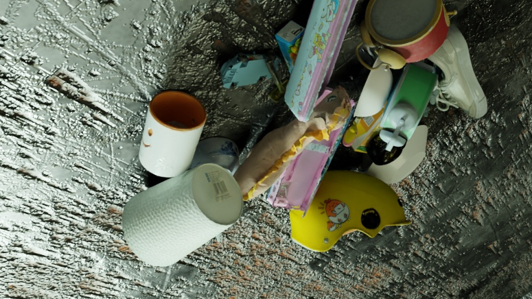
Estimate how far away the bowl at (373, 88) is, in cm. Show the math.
Edges: (385, 64), (363, 117)
Physical size ~ 9.6 cm
Size in pixels = sqrt((385 - 363)**2 + (117 - 64)**2) = 57 px
Focal length ~ 630 px
Distance from the camera = focal length * physical size / size in pixels = 630 * 9.6 / 57 = 106.1 cm
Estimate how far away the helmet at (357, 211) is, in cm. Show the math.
Edges: (290, 236), (401, 202)
Physical size ~ 22.8 cm
Size in pixels = sqrt((401 - 290)**2 + (236 - 202)**2) = 116 px
Distance from the camera = focal length * physical size / size in pixels = 630 * 22.8 / 116 = 123.8 cm
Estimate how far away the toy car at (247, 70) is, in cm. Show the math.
Edges: (219, 70), (279, 73)
Physical size ~ 9.0 cm
Size in pixels = sqrt((279 - 219)**2 + (73 - 70)**2) = 60 px
Distance from the camera = focal length * physical size / size in pixels = 630 * 9.0 / 60 = 94.5 cm
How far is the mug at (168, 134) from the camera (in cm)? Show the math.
Edges: (185, 92), (157, 176)
Physical size ~ 13.2 cm
Size in pixels = sqrt((185 - 157)**2 + (176 - 92)**2) = 89 px
Distance from the camera = focal length * physical size / size in pixels = 630 * 13.2 / 89 = 93.4 cm
